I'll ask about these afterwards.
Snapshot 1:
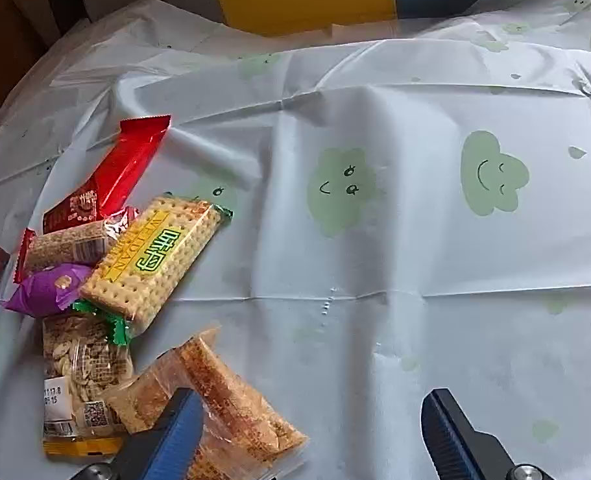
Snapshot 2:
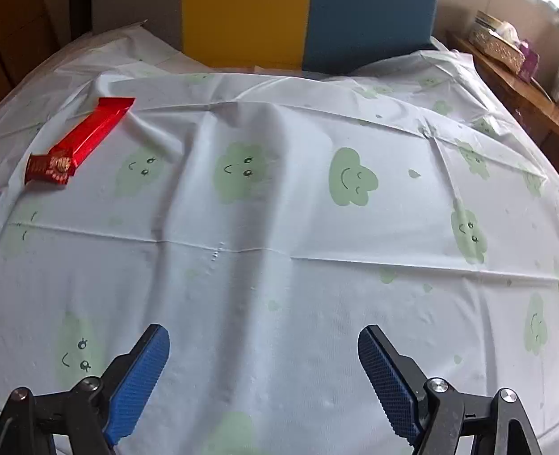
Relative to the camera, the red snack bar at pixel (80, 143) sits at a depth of 21 centimetres.
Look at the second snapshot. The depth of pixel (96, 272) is 16 centimetres.
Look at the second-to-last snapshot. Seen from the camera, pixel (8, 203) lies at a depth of 37 centimetres.
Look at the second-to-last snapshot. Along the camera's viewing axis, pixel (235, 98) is 32 centimetres out.
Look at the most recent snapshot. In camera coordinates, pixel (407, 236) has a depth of 20 centimetres.
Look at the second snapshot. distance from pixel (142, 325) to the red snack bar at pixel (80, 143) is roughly 20 centimetres
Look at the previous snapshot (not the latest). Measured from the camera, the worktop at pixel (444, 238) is 21 centimetres away.
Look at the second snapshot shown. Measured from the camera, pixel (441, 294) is 18 centimetres away.
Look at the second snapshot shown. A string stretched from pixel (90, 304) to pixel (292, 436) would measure 16 centimetres.
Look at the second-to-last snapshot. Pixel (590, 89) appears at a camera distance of 24 centimetres.
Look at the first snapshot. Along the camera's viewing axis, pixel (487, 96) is 26 centimetres out.
